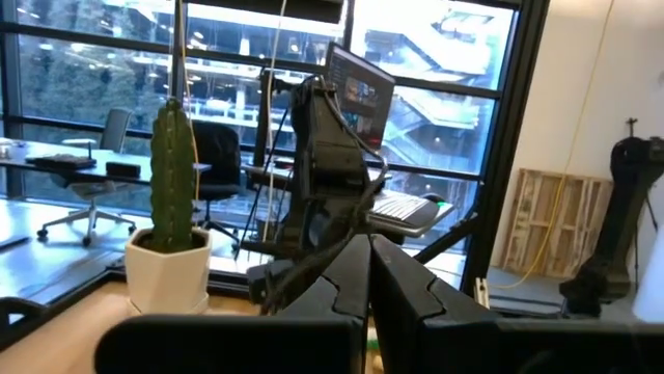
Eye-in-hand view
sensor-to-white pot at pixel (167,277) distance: 0.53 metres
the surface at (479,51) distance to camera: 3.14 metres
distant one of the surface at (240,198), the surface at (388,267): The surface at (240,198)
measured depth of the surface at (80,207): 3.20 metres
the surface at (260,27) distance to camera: 3.06 metres
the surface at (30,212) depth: 3.09 metres
